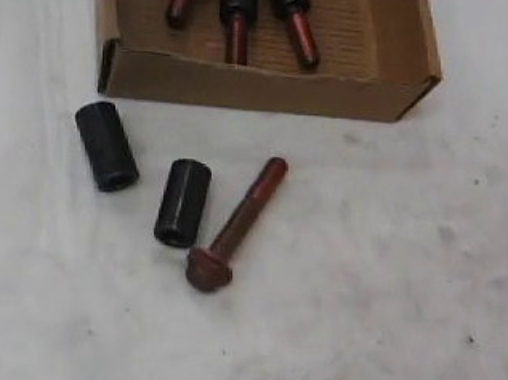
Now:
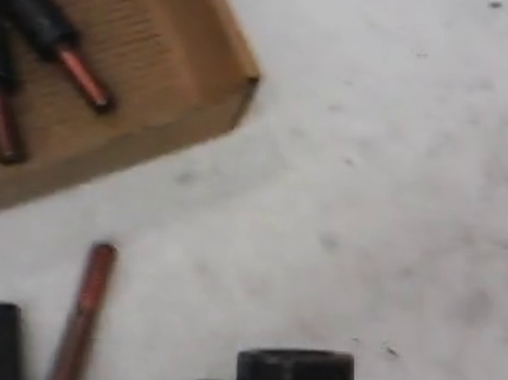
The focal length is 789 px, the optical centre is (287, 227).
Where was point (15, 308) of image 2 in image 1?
[210, 174]
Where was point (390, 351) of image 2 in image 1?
[470, 339]
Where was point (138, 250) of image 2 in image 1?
[301, 178]
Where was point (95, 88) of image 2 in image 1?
[308, 47]
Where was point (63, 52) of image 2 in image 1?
[294, 12]
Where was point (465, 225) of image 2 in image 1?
out of view
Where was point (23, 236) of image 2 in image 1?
[222, 133]
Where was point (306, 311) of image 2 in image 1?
[414, 278]
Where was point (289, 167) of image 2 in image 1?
[432, 168]
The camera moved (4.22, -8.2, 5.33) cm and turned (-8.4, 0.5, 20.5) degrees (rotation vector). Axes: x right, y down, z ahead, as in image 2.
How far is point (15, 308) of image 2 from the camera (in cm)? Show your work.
In image 1: (210, 174)
Lens distortion: small
Corrected for the turn = (210, 174) rotated by (8.4, -0.5, -20.5) degrees = (167, 91)
Disparity in y = 91 - 308 = -217 px
Pixels from centre = 91 - 227 = -136 px
Depth = (focal length * move down - pixels from centre * move ahead) / disparity = (789 * (-8.2) - (-136) * 5.33) / (-217) = (-6469.8 - (-724.88)) / (-217) = -5744.92 / (-217) = 26.5 cm
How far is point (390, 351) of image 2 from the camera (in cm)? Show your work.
In image 1: (470, 339)
Lens distortion: small
Corrected for the turn = (470, 339) rotated by (8.4, -0.5, -20.5) degrees = (469, 156)
Disparity in y = 156 - 351 = -195 px
Pixels from centre = 156 - 227 = -71 px
Depth = (focal length * move down - pixels from centre * move ahead) / disparity = (789 * (-8.2) - (-71) * 5.33) / (-195) = (-6469.8 - (-378.43)) / (-195) = -6091.37 / (-195) = 31.2 cm
